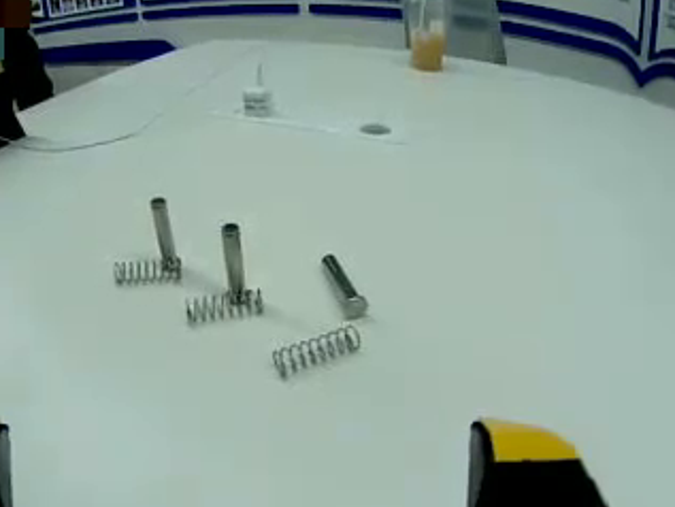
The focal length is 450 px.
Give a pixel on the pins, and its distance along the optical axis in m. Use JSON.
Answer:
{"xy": [231, 254], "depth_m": 0.278}

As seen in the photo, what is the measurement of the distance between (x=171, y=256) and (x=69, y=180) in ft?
0.792

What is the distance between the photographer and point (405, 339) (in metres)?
0.281

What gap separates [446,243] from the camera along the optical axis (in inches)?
14.47

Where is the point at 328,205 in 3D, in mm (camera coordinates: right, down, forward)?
(-8, -44, 411)

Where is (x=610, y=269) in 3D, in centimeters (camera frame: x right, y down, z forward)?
(24.3, 1.9, 34.2)

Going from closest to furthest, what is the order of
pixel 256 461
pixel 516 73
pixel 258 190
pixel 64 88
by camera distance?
pixel 256 461 < pixel 258 190 < pixel 516 73 < pixel 64 88

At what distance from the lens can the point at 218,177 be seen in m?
0.454

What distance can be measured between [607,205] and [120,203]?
1.708 ft

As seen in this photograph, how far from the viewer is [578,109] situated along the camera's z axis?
0.726 metres

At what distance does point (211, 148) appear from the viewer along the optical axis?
519mm

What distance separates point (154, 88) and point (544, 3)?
6.105 feet

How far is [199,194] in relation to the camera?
423 mm

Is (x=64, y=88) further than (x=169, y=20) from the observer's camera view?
Yes

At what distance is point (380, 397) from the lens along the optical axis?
24.4 centimetres

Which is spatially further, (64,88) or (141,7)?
(64,88)

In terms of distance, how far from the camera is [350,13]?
82.80 inches

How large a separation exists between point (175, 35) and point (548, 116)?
262.4cm
